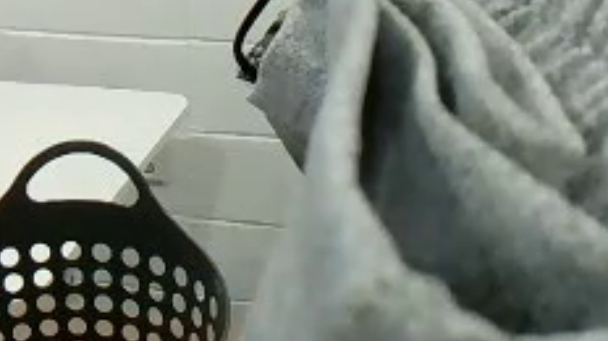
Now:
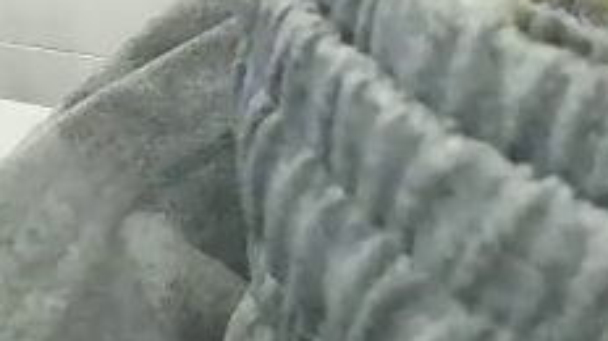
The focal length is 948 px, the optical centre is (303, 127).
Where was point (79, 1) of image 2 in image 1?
out of view
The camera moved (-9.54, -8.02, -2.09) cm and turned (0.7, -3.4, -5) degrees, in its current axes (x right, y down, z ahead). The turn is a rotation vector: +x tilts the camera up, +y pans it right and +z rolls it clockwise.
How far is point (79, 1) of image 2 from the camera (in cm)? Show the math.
Match in image 1: out of view, so can't triangulate
Depth ≈ 176.7 cm
